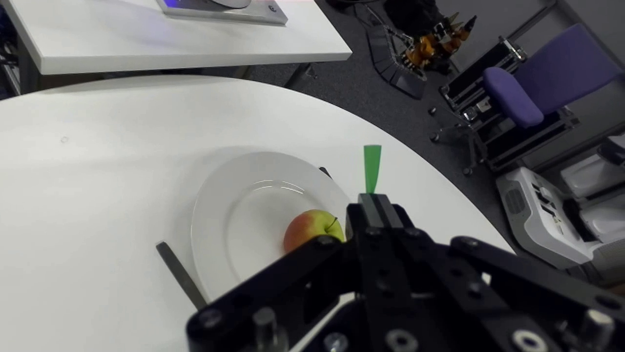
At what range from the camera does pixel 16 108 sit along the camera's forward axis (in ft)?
1.09

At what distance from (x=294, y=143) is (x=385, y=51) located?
2.45 m

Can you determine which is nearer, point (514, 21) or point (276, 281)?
point (276, 281)

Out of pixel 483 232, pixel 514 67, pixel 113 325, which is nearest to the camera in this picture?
pixel 113 325

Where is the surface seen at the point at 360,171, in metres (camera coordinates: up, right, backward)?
(0.007, 0.094, -0.594)

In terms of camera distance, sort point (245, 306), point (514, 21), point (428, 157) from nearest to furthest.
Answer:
1. point (245, 306)
2. point (428, 157)
3. point (514, 21)

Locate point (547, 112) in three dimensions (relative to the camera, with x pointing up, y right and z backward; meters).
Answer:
(0.440, 1.666, -2.326)

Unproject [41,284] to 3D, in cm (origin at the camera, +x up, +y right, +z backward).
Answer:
(-8.8, -21.5, -27.0)

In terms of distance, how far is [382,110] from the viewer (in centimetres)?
231.3

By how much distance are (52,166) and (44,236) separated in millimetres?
73

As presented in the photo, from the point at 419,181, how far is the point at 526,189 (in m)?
2.19

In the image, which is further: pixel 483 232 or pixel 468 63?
pixel 468 63

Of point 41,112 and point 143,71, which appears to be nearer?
point 41,112

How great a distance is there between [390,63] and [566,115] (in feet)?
4.49

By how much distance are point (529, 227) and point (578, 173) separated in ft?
2.00

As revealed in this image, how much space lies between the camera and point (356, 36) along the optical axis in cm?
272.9

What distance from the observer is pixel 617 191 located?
7.248 feet

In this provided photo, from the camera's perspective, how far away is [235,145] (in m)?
0.47

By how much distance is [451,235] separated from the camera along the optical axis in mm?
650

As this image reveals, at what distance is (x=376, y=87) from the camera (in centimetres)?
243.8

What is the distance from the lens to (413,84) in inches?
107.39

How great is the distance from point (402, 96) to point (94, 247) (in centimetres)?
256.9

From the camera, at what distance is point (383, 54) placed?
268.7 cm
